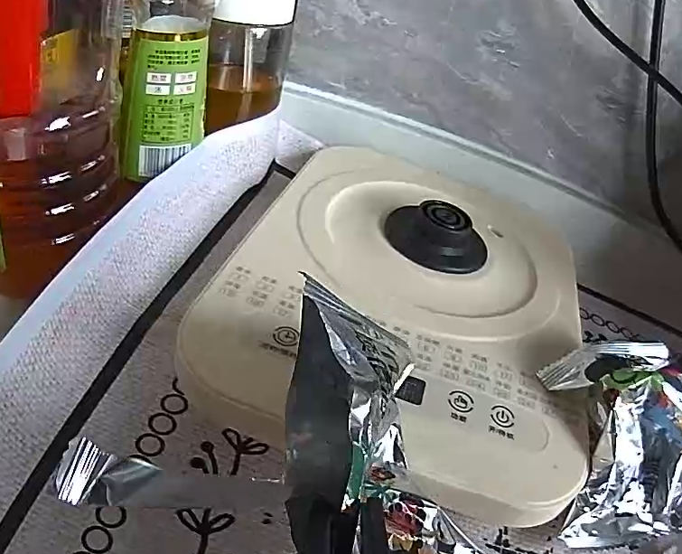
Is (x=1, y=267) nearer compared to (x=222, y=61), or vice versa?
(x=1, y=267)

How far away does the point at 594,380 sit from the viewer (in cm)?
20.6

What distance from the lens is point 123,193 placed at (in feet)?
0.862

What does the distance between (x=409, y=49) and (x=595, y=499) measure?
0.910 feet

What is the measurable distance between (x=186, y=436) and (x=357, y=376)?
0.096m

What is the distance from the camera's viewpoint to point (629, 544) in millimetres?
198

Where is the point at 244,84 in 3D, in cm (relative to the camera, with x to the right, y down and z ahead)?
(-5.3, -11.0, 29.8)

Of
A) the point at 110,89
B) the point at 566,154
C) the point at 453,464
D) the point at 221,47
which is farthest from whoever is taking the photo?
the point at 566,154

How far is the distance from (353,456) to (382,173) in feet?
0.787

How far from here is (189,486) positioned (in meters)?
0.183

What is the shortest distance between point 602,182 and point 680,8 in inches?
5.22

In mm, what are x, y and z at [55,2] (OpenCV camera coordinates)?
(-102, -106, 168)

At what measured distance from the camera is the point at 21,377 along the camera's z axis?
17.7cm

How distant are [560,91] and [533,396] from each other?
0.671ft

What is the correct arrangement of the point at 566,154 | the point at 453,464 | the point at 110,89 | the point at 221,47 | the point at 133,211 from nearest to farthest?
the point at 453,464, the point at 110,89, the point at 133,211, the point at 221,47, the point at 566,154

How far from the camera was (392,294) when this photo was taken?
9.81 inches

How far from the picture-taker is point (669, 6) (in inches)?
10.43

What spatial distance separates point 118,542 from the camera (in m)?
0.160

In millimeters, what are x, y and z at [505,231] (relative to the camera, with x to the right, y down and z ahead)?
(97, -29, 321)

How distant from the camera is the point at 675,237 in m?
0.327

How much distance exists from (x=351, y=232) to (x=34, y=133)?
0.518 ft

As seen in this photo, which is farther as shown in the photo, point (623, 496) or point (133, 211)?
point (133, 211)

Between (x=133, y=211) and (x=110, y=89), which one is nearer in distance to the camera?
(x=110, y=89)
